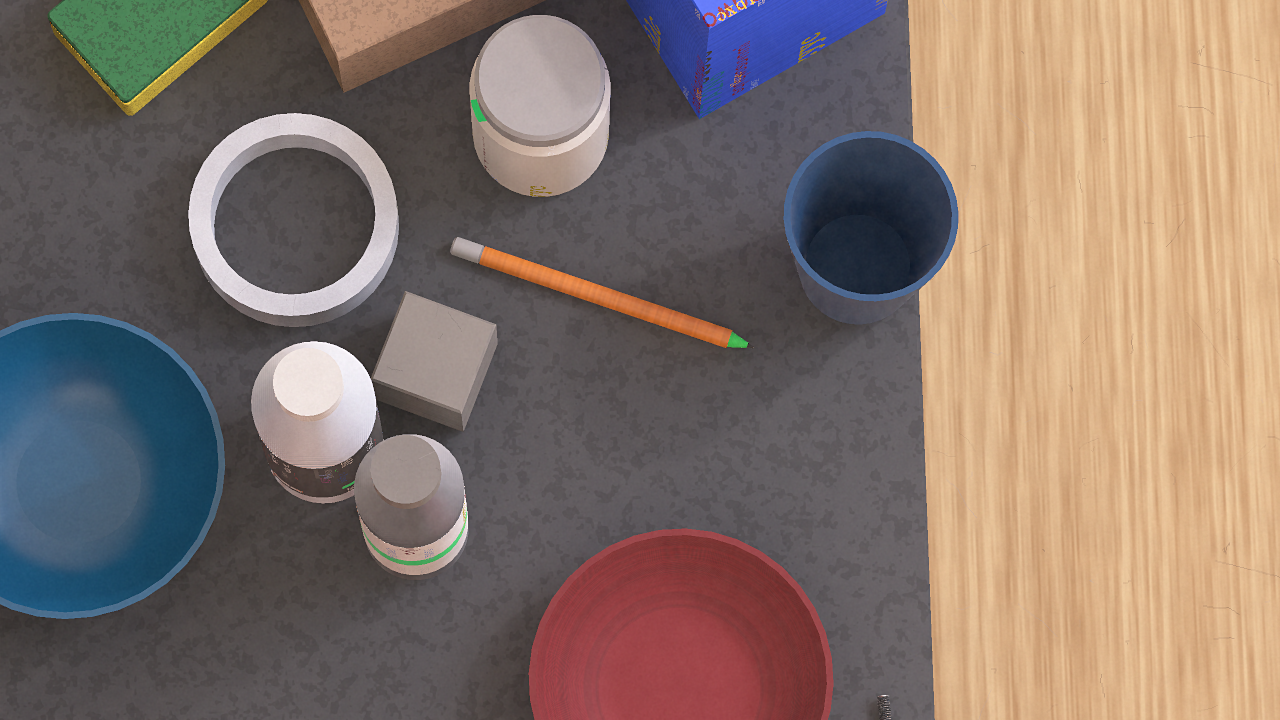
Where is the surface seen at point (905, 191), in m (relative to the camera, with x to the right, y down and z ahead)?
(0.121, -0.077, 2.133)

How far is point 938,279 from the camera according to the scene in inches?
115.59

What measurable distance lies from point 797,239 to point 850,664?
0.644 feet

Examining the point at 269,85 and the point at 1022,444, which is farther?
the point at 1022,444

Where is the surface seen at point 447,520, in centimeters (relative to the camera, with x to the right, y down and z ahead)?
(-8.4, 7.0, 204.5)

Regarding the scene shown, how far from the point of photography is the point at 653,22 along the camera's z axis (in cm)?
216.7

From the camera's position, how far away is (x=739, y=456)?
2.160m

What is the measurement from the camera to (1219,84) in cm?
296.5

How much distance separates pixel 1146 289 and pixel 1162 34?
0.547ft

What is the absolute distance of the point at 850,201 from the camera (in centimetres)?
216.3

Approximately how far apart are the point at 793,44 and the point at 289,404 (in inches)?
12.26

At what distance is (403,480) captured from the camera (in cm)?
200.6

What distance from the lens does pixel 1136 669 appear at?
9.471 feet

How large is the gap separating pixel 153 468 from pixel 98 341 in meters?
0.064

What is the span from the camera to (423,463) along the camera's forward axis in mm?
2008

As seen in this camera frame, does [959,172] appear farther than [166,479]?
Yes
